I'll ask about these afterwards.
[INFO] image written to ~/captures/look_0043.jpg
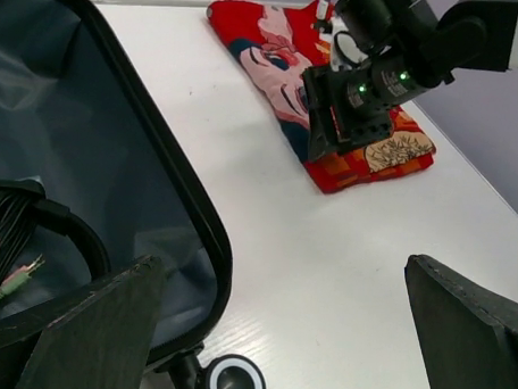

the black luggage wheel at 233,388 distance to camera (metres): 0.36
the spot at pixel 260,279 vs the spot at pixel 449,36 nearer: spot at pixel 449,36
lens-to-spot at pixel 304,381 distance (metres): 0.43
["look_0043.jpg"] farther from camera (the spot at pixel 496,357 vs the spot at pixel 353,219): spot at pixel 353,219
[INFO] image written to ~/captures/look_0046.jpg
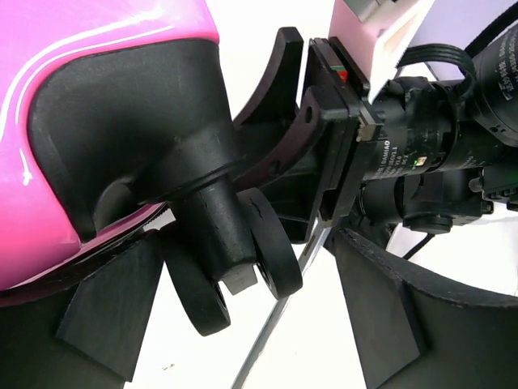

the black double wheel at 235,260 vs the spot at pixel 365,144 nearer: black double wheel at 235,260
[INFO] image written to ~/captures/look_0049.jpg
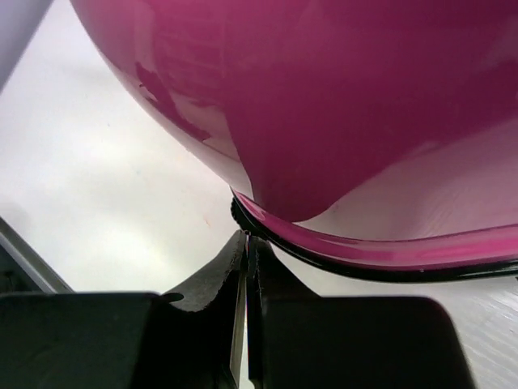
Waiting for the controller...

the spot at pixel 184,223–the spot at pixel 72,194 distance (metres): 0.16
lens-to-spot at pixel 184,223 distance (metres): 0.28
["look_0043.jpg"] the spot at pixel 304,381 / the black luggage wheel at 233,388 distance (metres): 0.10
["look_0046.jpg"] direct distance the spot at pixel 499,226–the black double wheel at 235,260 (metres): 0.73
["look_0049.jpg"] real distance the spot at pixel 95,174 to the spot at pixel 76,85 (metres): 0.14
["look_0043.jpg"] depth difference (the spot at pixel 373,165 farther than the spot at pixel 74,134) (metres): 0.17
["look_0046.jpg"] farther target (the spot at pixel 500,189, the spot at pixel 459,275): spot at pixel 459,275
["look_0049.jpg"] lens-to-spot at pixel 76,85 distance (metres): 0.40
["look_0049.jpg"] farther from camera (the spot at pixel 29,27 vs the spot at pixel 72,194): spot at pixel 29,27
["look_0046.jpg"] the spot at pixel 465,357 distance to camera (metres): 0.06
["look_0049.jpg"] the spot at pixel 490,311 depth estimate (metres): 0.17
